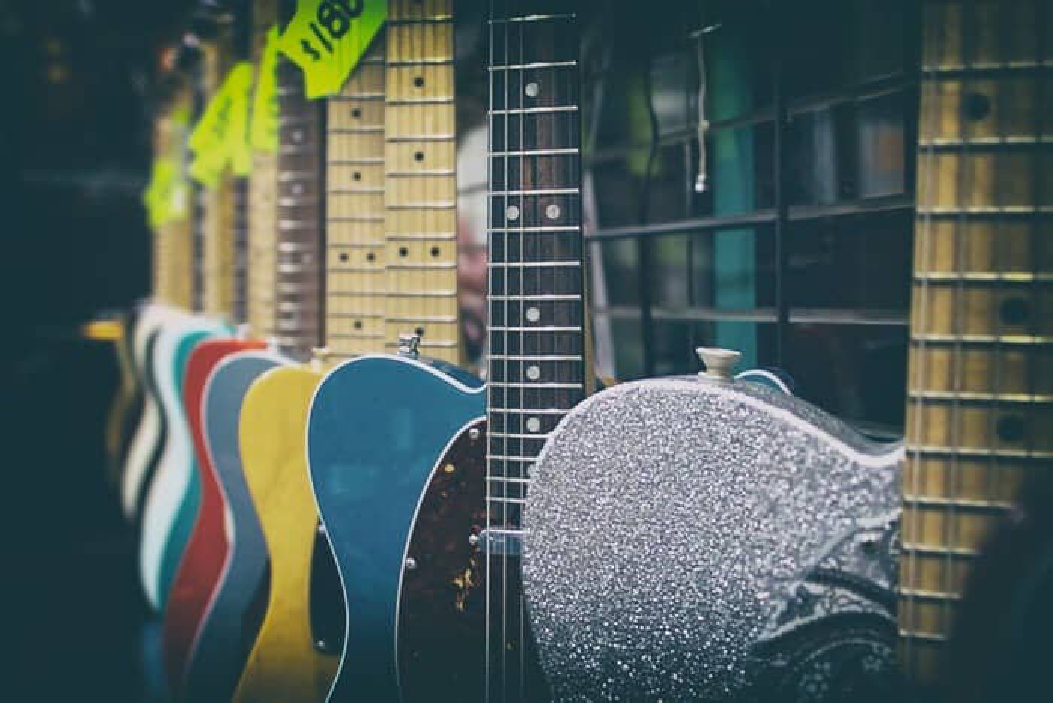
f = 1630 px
the wooden guitar neck at <355, 211> aperture needed (metres):
0.05
larger in reality the guitar body at <205, 520> or the neon green tag at <267, 98>:
guitar body
the rosewood fretboard at <300, 214> camera range (metres):
1.52
